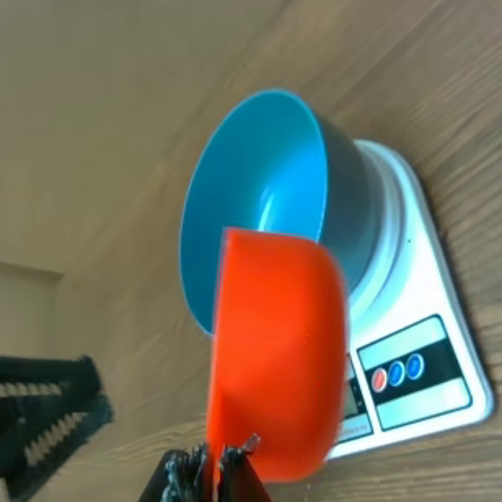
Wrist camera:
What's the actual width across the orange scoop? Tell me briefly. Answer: roughly 2.8 centimetres
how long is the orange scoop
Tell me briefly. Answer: Roughly 5.4 centimetres.
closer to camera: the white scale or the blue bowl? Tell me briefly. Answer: Should be the white scale.
